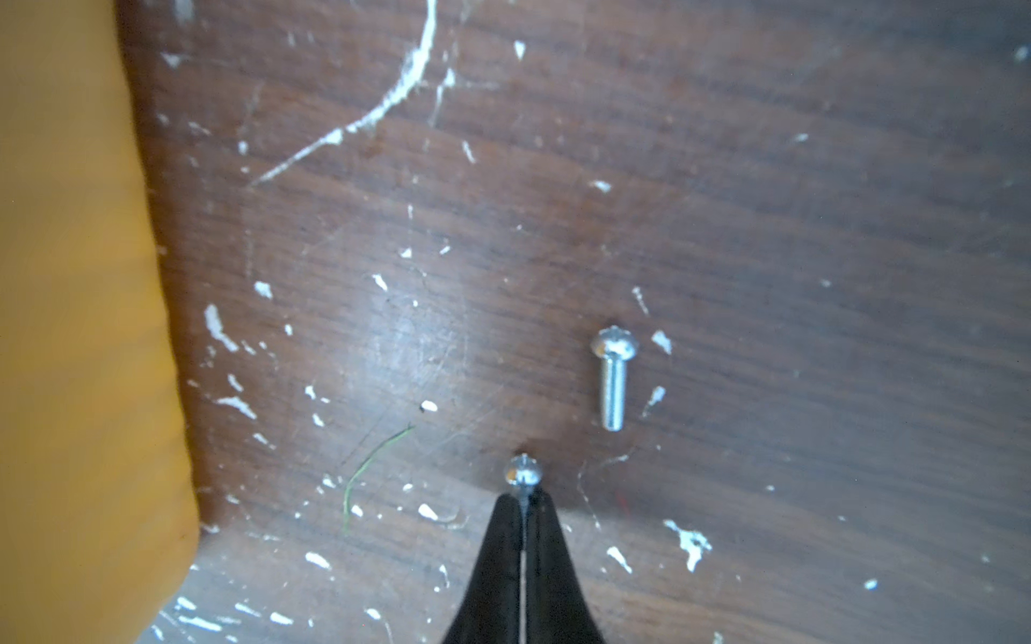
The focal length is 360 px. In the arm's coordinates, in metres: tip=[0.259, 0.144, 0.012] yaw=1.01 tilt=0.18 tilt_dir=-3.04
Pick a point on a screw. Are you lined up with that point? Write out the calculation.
Screw: at (614, 345)
Spot straight below the gripper: (520, 499)
Offset right in the picture ≈ 0.021 m
Offset up in the picture ≈ 0.047 m
Picture right, in the arm's axes = (cos(yaw), sin(yaw)) = (cos(1.01), sin(1.01)) = (0.532, 0.847)
Picture up, in the arm's axes = (-sin(yaw), cos(yaw)) = (-0.847, 0.532)
Move = offset right × picture right + offset up × picture up = 0.021 × (0.532, 0.847) + 0.047 × (-0.847, 0.532) = (-0.029, 0.043) m
Goal = tip + move = (0.259, 0.144) + (-0.029, 0.043) = (0.230, 0.187) m
Length of the move = √((-0.029)² + 0.043²) = 0.052 m
Lined up (within 0.02 m)? 0.052 ≥ 0.02, so no
